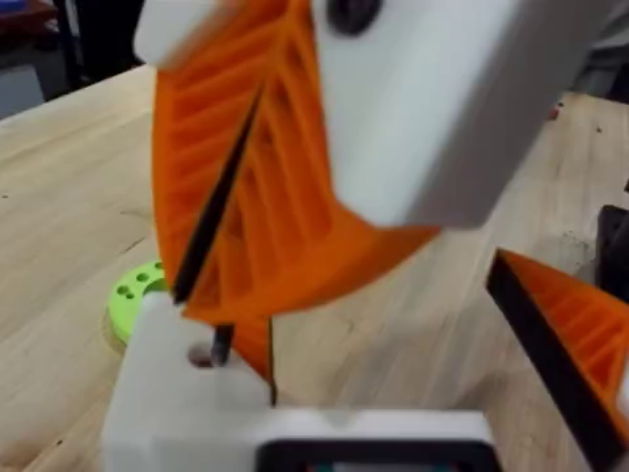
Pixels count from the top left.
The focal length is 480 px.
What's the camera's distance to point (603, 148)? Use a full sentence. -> Along the camera's viewing axis, point (603, 148) is 0.704 m out.
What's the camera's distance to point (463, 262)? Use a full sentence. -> Along the camera's viewing axis, point (463, 262) is 0.469 m out.
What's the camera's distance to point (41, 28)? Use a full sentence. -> Along the camera's viewing axis, point (41, 28) is 1.457 m out.
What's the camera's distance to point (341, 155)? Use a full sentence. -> Along the camera's viewing axis, point (341, 155) is 0.088 m out.
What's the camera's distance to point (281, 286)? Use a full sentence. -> Along the camera's viewing axis, point (281, 286) is 0.106 m out.
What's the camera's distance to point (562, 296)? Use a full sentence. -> Along the camera's viewing axis, point (562, 296) is 0.144 m out.
